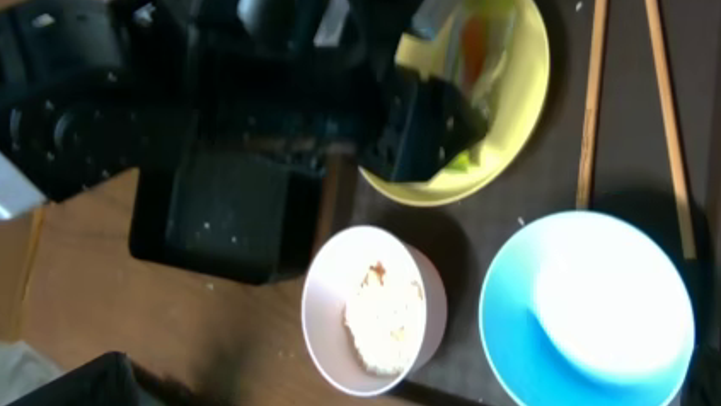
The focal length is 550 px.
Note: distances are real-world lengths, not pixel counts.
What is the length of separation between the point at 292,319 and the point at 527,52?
31.0 cm

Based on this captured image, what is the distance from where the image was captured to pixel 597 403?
308mm

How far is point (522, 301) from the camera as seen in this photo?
0.35 metres

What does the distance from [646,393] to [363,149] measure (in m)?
0.21

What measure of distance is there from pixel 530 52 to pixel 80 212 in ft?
2.39

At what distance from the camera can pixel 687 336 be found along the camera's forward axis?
0.879 ft

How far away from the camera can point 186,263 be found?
2.100 ft

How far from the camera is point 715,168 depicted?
298mm

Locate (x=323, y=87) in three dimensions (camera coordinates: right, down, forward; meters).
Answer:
(-0.020, -0.063, 0.304)

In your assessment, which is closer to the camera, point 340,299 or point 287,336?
point 340,299

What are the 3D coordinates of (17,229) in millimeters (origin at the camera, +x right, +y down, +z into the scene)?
(-557, 43, 938)

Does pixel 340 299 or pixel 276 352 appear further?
pixel 276 352

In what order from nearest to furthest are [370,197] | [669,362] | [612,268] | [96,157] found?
[96,157] → [669,362] → [612,268] → [370,197]

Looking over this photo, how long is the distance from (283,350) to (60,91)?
347 millimetres

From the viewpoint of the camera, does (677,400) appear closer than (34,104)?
No

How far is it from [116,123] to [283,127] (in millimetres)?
83

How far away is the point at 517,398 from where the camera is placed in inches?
12.31

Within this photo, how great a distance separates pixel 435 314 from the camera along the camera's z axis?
1.271ft

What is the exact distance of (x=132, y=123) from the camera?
0.813ft

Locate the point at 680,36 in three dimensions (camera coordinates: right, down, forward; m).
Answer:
(0.194, -0.101, 0.319)

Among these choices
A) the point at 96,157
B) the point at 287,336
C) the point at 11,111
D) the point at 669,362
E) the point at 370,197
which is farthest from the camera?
the point at 287,336

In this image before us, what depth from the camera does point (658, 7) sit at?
1.082 ft

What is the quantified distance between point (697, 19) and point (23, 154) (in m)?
0.36
